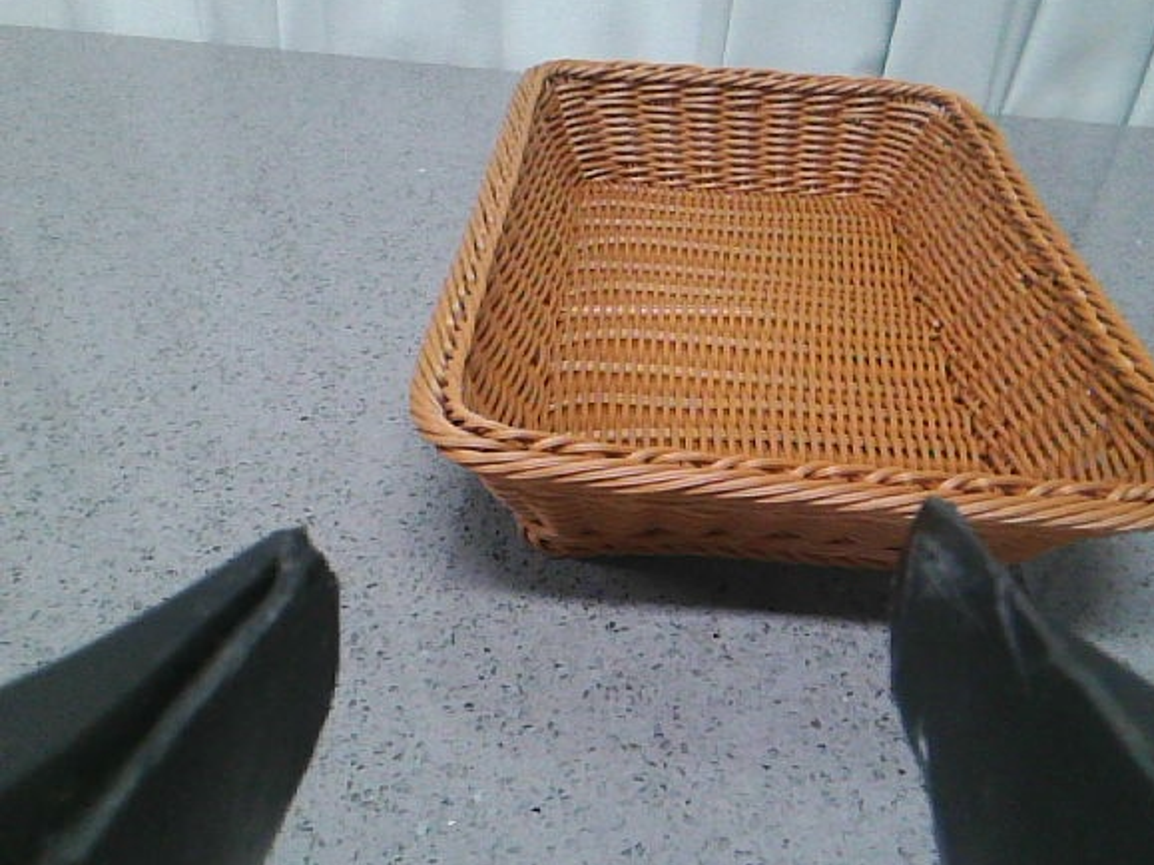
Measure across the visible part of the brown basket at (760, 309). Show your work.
Actual span: about 24.2 cm
Opposite edges: (438, 304), (1127, 327)
Apparent span = sqrt((1127 - 438)^2 + (327 - 304)^2) = 689 px
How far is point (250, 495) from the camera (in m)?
0.34
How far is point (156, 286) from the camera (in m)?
0.44
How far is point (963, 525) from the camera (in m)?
0.10
